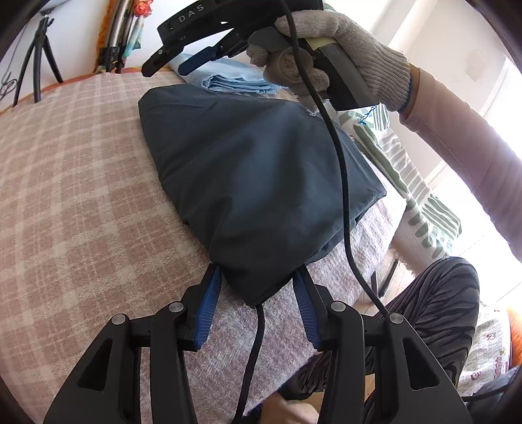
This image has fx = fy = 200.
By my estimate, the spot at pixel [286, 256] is 119 mm from the camera.
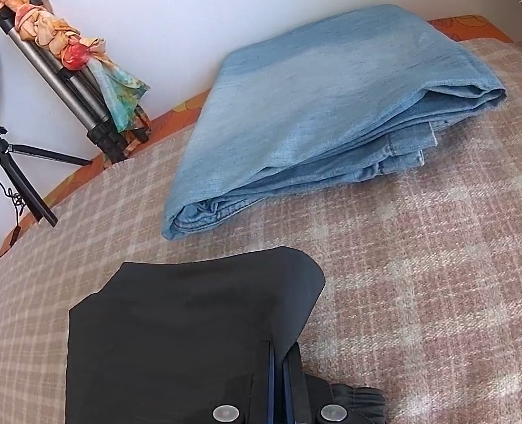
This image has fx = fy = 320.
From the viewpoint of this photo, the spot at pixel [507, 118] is 196 mm away.
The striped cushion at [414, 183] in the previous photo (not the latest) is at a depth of 717 mm.
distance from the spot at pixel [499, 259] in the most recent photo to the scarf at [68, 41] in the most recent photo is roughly 460 mm
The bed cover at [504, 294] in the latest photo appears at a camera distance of 138 mm.
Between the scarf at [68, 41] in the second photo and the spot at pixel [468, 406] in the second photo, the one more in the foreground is the spot at pixel [468, 406] in the second photo.
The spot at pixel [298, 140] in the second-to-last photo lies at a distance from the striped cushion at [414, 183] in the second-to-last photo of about 873 mm.
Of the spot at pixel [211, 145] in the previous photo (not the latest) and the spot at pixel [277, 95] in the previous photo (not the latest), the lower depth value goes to the spot at pixel [211, 145] in the previous photo (not the latest).
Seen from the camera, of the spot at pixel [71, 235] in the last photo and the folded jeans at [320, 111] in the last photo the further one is the spot at pixel [71, 235] in the last photo.
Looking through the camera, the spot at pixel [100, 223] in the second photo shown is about 378 mm away.
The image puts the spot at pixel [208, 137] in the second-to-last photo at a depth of 168 mm.
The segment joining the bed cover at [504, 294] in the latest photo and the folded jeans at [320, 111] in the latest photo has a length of 171 mm.
